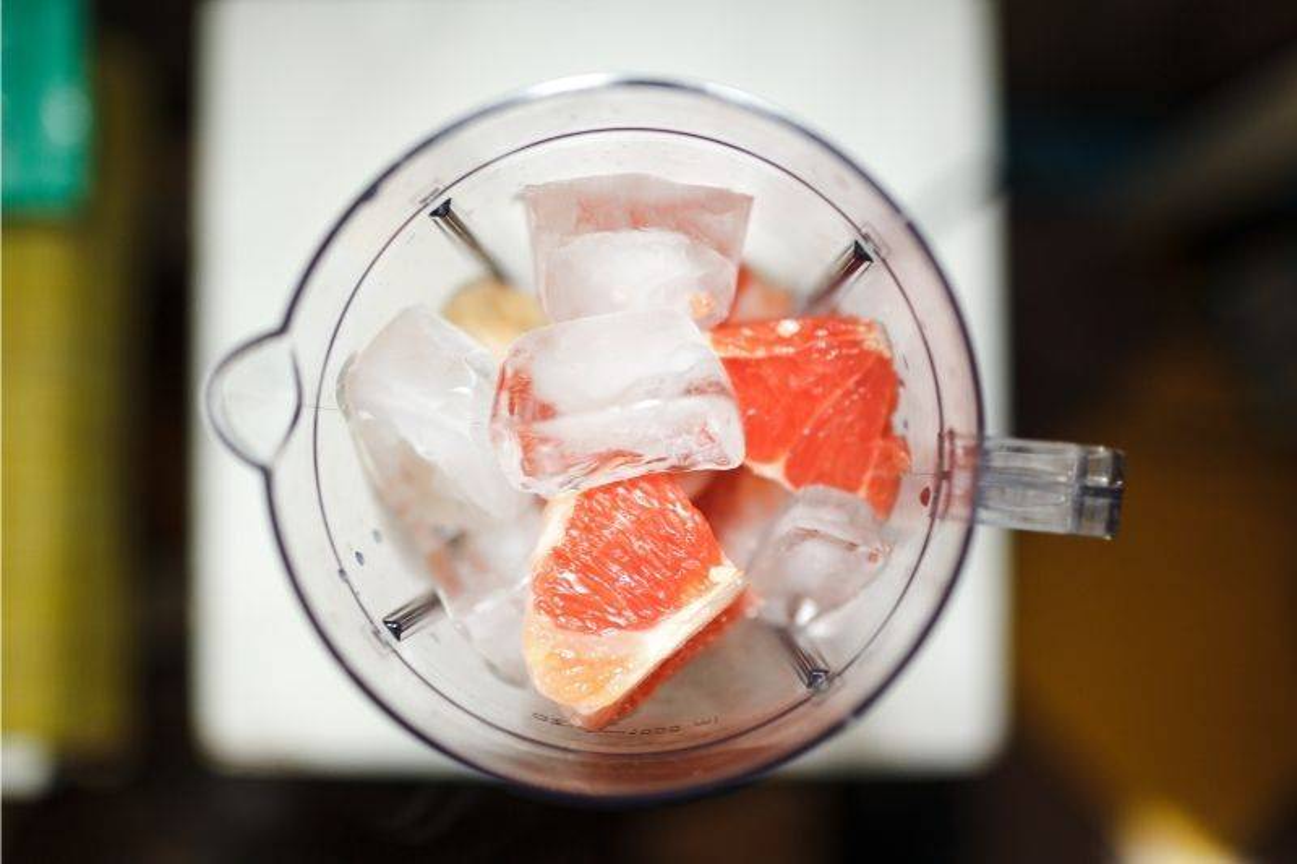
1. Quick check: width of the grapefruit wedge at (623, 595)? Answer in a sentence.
It measures about 5.1 cm.
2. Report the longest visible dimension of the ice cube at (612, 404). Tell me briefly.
Roughly 5.1 cm at its longest.
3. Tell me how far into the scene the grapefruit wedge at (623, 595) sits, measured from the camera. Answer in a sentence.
Its depth is about 33.5 cm.
